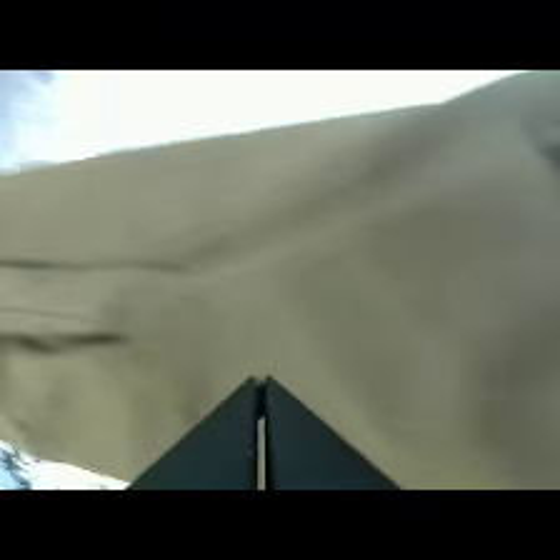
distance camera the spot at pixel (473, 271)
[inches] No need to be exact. Approximately 9 inches.
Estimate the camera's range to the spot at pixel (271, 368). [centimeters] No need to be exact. Somewhere near 28 centimeters.
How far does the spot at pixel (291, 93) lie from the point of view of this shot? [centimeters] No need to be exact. The spot at pixel (291, 93) sits about 27 centimeters away.
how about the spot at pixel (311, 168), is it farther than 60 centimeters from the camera no
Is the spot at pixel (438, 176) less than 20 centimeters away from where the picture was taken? no
